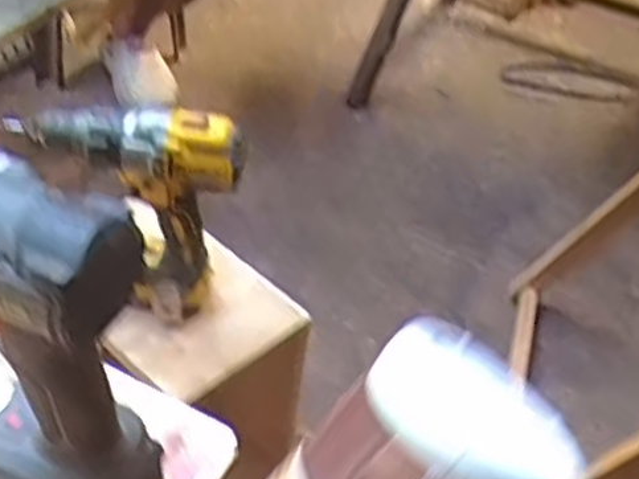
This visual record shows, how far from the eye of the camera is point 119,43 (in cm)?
185.8

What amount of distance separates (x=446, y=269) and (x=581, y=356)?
270mm

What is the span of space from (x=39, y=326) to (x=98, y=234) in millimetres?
45

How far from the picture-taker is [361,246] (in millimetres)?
1602

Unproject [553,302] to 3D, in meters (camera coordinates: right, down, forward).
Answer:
(0.396, 0.106, 1.482)

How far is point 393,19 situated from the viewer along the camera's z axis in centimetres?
175.4

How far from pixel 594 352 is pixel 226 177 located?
2.968ft

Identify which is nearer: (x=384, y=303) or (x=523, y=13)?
(x=384, y=303)

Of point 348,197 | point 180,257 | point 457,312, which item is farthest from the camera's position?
point 348,197

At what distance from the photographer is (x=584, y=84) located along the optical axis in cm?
214.8

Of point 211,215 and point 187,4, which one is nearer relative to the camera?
point 211,215

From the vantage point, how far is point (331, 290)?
145.4 centimetres

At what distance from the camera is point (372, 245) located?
1.608m

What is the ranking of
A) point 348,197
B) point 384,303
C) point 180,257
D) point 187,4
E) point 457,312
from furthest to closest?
point 187,4 > point 348,197 > point 457,312 > point 384,303 > point 180,257

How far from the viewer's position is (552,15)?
2.318 meters

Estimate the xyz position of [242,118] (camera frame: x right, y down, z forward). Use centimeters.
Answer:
(-17.4, -27.4, 196.9)

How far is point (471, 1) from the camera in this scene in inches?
93.92

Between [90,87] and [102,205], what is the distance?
1661 mm

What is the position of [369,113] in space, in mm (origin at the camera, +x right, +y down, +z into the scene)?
(109, -274, 1894)

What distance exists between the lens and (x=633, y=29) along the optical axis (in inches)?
101.04

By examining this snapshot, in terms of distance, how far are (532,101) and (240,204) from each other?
997 mm

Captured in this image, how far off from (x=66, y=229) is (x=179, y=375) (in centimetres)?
58.4

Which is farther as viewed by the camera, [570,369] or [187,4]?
[187,4]
